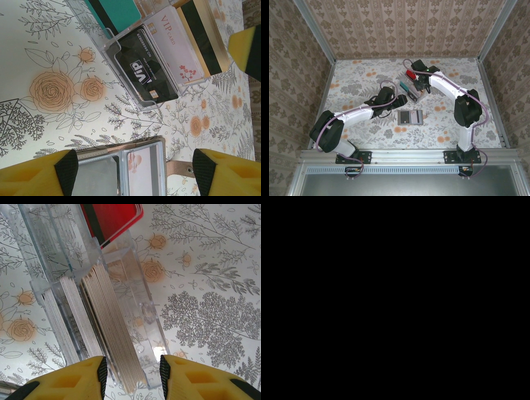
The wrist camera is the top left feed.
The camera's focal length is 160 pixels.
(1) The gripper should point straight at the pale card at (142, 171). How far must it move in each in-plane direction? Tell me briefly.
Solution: Move 0.5 inches right and 4.0 inches down.
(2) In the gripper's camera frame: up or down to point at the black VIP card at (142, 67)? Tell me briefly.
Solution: Needs to go up.
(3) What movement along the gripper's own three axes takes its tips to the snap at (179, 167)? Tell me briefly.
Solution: Head 2.8 inches right, 5.2 inches down and 4.1 inches forward.
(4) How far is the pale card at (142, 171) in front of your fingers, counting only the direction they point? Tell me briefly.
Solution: 2.9 inches more.
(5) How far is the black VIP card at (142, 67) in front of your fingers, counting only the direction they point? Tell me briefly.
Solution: Roughly 4.4 inches ahead of the tips.
